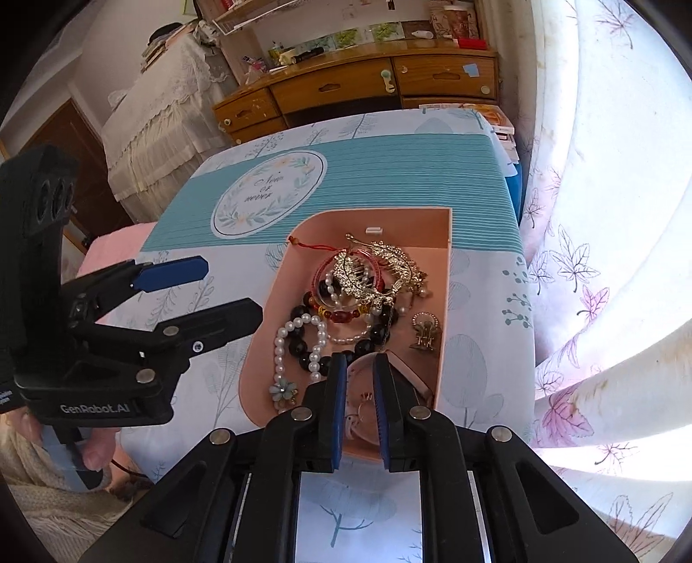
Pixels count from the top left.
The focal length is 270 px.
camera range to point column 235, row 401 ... 207 millimetres
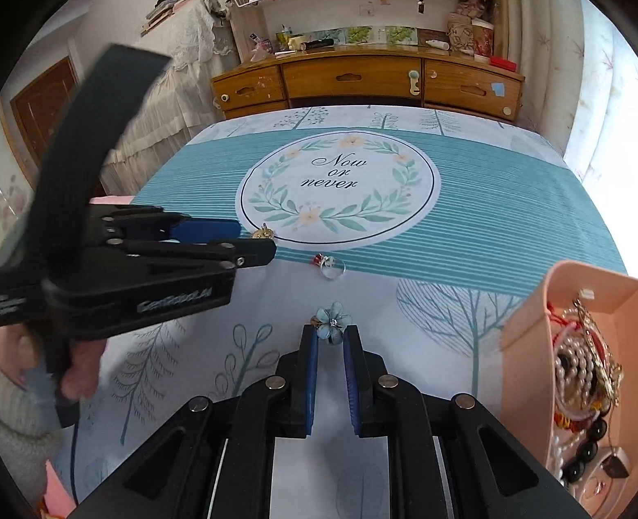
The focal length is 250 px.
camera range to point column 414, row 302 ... 140 millimetres
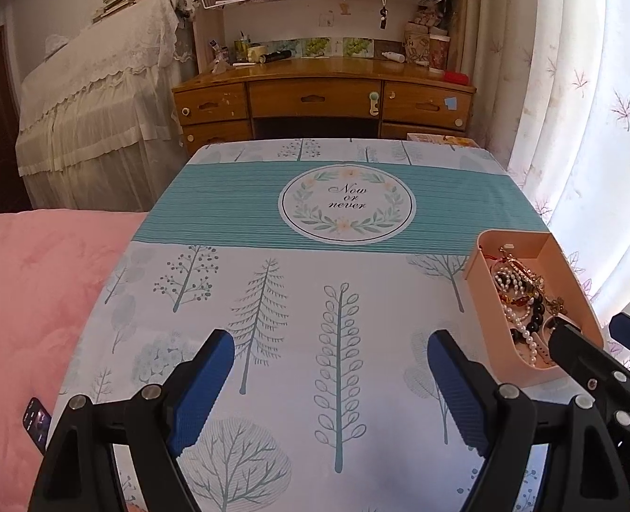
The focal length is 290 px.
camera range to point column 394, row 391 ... 225 millimetres
